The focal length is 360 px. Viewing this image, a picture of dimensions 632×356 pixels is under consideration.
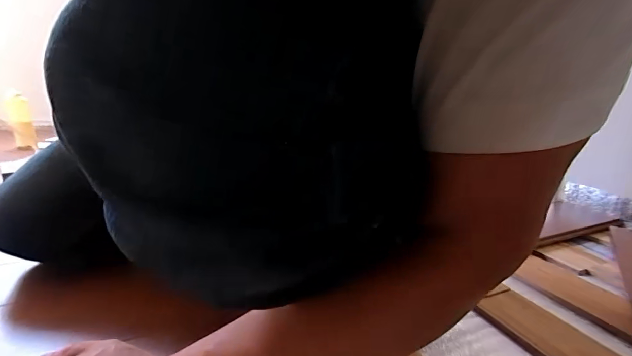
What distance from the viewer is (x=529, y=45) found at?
155 mm

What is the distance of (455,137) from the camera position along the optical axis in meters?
0.180

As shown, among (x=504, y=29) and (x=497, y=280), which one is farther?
(x=497, y=280)

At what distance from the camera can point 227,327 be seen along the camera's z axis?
0.269 meters

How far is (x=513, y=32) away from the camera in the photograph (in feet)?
0.504

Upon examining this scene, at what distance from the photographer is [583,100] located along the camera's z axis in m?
0.170

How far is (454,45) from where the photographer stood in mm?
168

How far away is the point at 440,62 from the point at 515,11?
3.8cm

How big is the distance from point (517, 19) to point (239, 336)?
247 millimetres

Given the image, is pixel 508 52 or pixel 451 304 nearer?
pixel 508 52

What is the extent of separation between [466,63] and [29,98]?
5.663 feet

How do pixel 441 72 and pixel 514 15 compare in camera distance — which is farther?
pixel 441 72

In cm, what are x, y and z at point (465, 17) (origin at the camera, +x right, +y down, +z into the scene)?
(6.8, -7.2, 16.0)

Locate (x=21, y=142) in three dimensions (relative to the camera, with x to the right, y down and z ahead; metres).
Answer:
(-1.119, -0.135, 1.430)

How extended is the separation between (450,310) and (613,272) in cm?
54.1

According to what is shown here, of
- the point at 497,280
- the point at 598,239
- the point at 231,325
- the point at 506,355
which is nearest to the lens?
the point at 497,280

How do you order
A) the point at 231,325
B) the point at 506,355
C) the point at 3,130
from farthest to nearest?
1. the point at 3,130
2. the point at 506,355
3. the point at 231,325

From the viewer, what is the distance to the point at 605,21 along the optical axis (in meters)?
0.156

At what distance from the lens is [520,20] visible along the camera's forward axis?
0.496ft

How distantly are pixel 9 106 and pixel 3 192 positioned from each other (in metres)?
1.155

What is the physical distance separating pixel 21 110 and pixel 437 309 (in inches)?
67.01

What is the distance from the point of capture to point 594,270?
0.587 m

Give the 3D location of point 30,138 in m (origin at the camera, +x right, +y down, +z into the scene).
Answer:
(-1.102, -0.154, 1.448)
